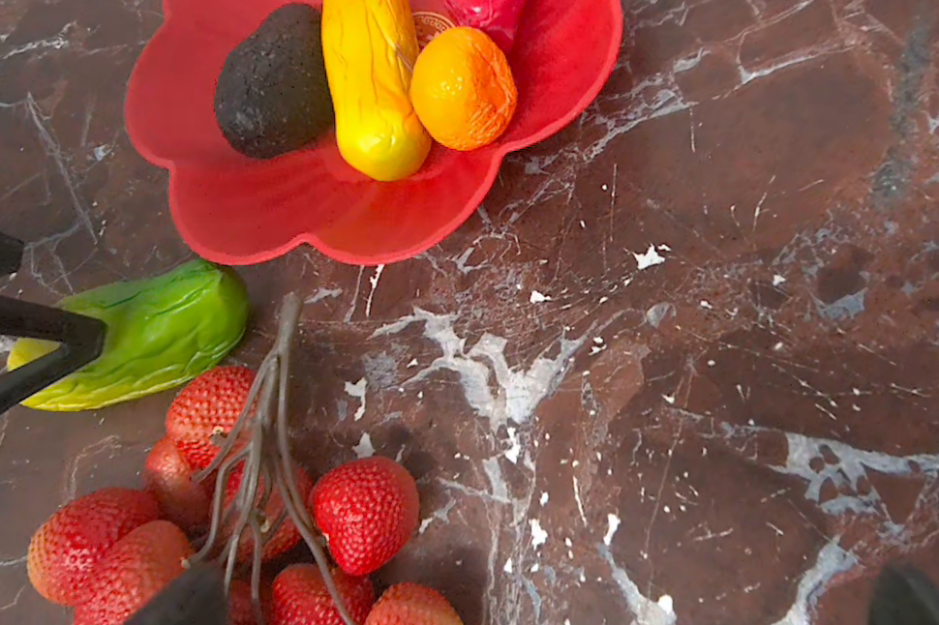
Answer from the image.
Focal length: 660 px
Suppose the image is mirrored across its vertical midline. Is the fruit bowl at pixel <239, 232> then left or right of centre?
Right.
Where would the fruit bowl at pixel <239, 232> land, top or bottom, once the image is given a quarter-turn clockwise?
Top.
